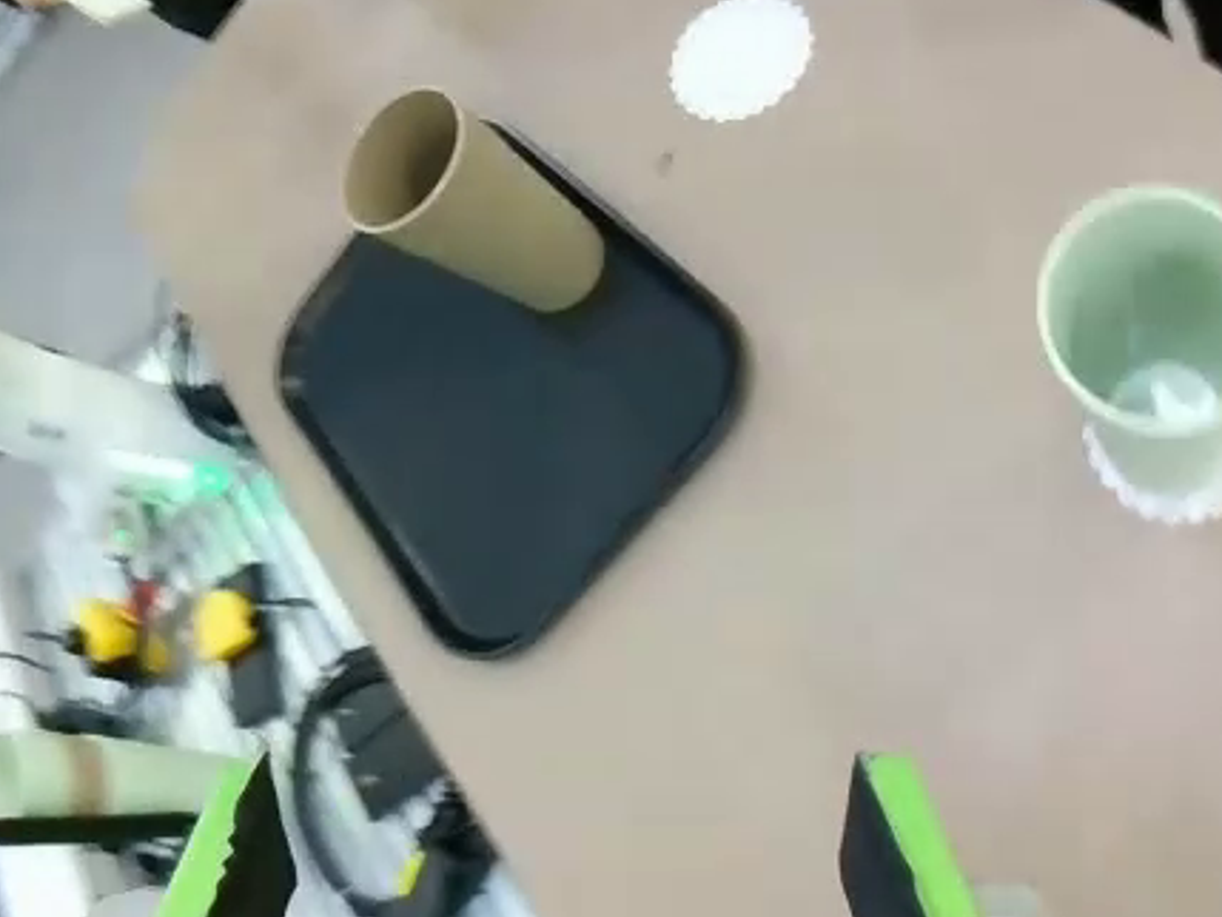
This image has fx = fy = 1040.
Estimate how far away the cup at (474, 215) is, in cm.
57.4
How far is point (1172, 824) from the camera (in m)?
0.391
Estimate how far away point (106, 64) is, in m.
3.078
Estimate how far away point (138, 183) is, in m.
0.998
